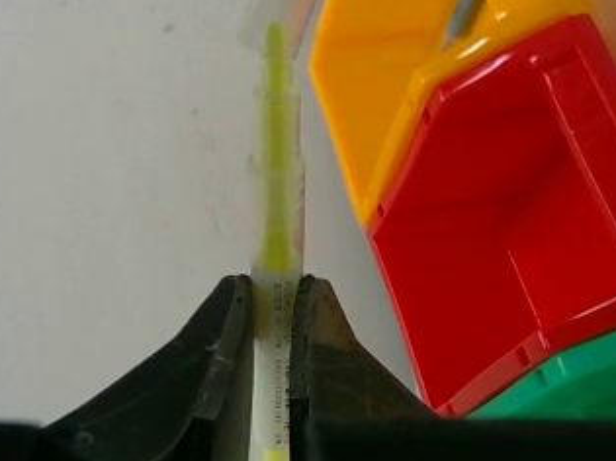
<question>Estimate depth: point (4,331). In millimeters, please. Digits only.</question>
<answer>641</answer>
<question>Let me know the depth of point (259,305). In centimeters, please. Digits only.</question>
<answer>14.0</answer>
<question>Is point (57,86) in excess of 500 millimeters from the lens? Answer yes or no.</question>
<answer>yes</answer>
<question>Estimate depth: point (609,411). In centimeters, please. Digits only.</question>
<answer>32.5</answer>
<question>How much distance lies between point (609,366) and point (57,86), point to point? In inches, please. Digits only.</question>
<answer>20.9</answer>
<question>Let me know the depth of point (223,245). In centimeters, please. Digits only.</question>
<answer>68.3</answer>
